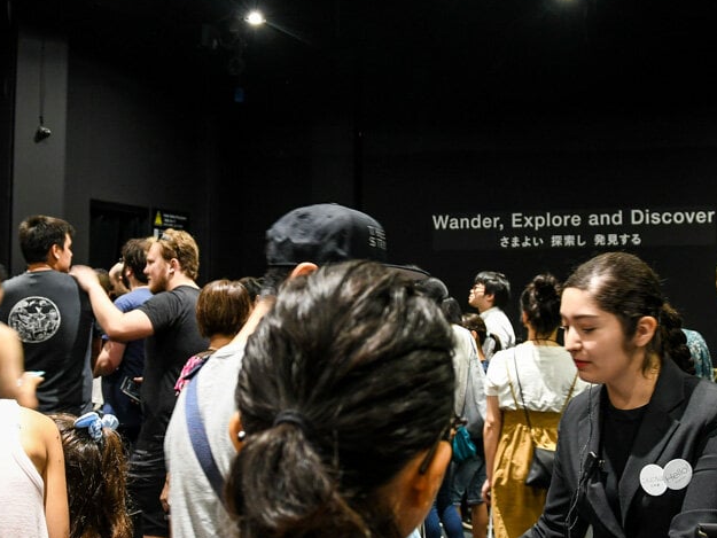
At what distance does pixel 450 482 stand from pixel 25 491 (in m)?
3.14

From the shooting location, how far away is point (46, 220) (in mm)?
4157

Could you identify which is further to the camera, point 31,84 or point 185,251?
point 31,84

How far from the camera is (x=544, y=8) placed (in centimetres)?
892

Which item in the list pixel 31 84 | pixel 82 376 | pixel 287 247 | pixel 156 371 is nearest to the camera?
pixel 287 247

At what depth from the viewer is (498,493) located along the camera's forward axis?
3678 mm

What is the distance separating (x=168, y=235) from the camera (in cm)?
393

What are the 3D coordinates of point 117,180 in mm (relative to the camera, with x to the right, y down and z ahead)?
(-2297, -847, 8718)

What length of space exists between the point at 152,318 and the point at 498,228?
20.1 feet

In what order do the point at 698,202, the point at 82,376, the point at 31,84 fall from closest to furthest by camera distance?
1. the point at 82,376
2. the point at 31,84
3. the point at 698,202

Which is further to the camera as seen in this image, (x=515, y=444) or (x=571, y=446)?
(x=515, y=444)

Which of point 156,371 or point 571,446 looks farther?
point 156,371

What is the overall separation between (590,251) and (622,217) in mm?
458

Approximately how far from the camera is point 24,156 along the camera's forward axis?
7.17 m

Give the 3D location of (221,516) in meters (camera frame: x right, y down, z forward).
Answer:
(-0.22, 0.40, 1.52)

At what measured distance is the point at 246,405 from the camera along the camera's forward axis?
817 millimetres

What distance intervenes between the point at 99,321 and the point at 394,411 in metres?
3.15

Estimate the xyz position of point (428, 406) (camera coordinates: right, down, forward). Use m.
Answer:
(0.06, 0.12, 0.81)

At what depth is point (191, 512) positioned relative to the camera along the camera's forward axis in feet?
5.12

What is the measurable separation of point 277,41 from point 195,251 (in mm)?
6345

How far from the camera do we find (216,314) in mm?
3312

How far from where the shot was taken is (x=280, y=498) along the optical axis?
733 millimetres

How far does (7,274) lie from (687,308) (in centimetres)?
603
